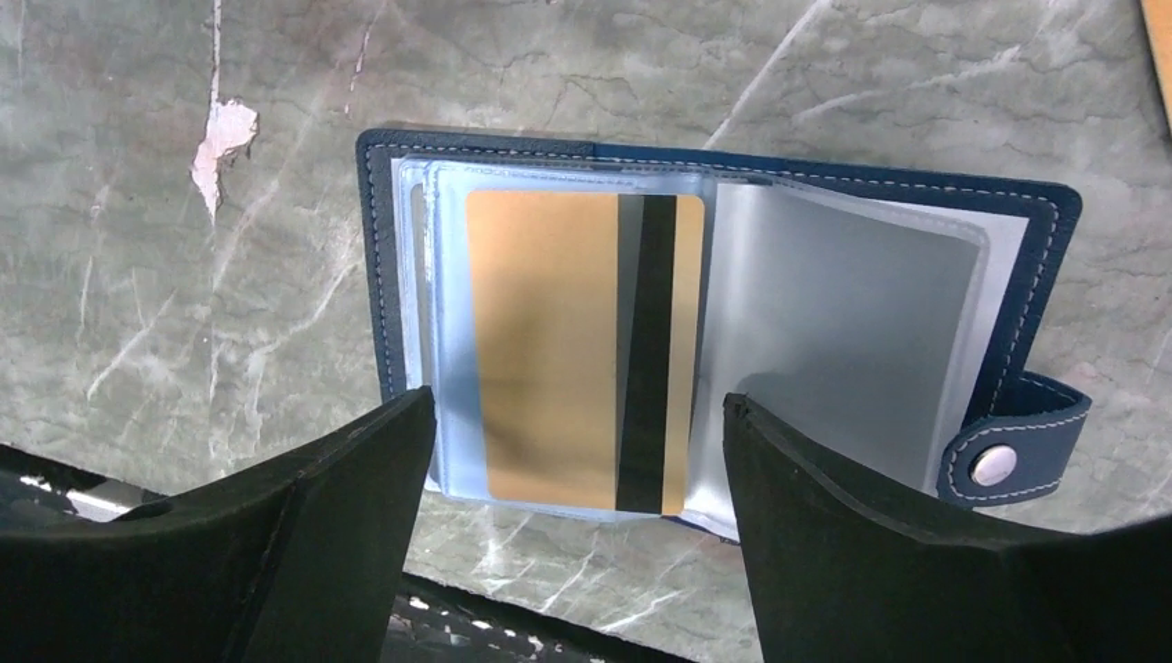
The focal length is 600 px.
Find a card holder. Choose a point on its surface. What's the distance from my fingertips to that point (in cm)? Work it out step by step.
Where the fingertips would meet: at (573, 404), depth ≈ 14.9 cm
Card holder: at (872, 228), depth ≈ 12.4 cm
Ahead = object depth - fingertip depth = 12.4 - 14.9 = -2.5 cm
Right of the fingertips ≈ 6.3 cm
Down from the fingertips ≈ -3.9 cm
Straight-line distance = √(ahead² + right² + down²) = √((-2.5)² + 6.3² + (-3.9)²) = 7.8 cm
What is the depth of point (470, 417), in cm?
15.1
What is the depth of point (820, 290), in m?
0.13
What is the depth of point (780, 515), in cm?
10.0
